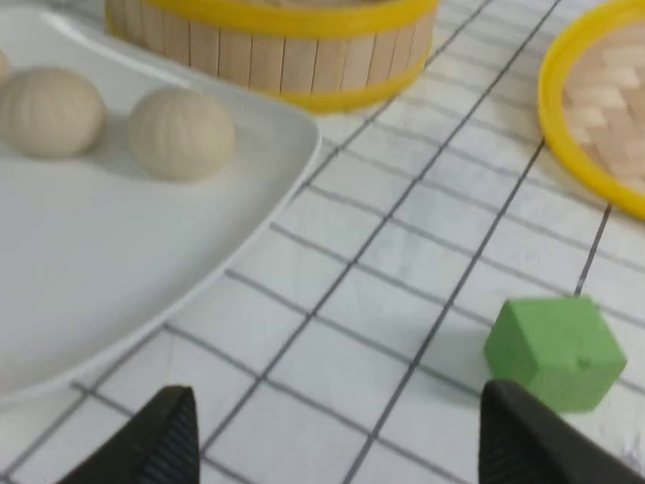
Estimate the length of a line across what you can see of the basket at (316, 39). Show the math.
Physical size ≈ 18.3 cm
Edges: (135, 43), (430, 43)
Size in pixels = 430 − 135 = 295 px
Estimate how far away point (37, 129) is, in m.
0.32
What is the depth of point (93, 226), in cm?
31.0
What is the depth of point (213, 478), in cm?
23.2
